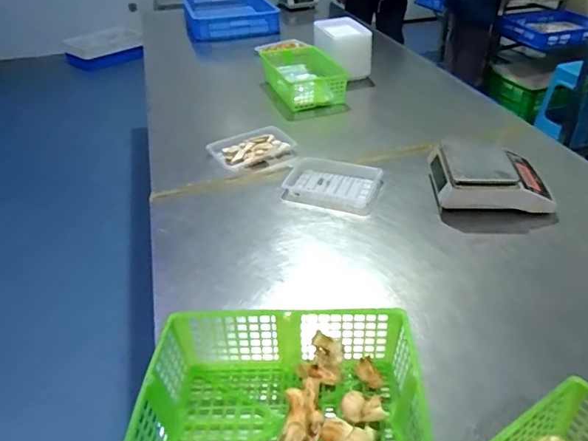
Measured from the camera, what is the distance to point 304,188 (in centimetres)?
109.7

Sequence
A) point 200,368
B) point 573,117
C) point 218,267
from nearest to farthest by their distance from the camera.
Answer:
1. point 200,368
2. point 218,267
3. point 573,117

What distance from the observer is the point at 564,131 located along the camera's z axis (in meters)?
2.29

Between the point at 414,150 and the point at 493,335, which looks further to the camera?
the point at 414,150

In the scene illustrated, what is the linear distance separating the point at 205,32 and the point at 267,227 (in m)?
1.45

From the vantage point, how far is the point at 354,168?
112.2 cm

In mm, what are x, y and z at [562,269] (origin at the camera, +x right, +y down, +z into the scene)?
(507, 91, 851)

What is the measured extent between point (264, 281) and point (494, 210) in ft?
1.73

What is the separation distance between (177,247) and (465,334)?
1.841 feet

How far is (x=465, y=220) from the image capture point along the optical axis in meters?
0.97

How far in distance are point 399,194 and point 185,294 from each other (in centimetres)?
50.8

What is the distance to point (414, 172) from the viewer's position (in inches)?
43.98

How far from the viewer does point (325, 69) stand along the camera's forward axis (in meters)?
1.53

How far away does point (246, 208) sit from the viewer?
3.438 ft

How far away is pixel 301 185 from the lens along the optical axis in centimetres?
110.5

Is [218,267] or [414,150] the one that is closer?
[218,267]

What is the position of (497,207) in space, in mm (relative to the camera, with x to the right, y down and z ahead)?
(437, -29, 970)

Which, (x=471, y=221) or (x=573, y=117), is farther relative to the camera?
(x=573, y=117)

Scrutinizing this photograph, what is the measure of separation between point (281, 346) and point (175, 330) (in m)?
0.15

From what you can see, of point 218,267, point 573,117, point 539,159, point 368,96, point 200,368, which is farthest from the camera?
point 573,117

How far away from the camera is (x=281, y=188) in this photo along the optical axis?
43.23 inches

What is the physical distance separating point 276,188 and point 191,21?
136.9 centimetres

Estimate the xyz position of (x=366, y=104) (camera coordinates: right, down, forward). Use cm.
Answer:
(27.1, -43.7, 170.6)
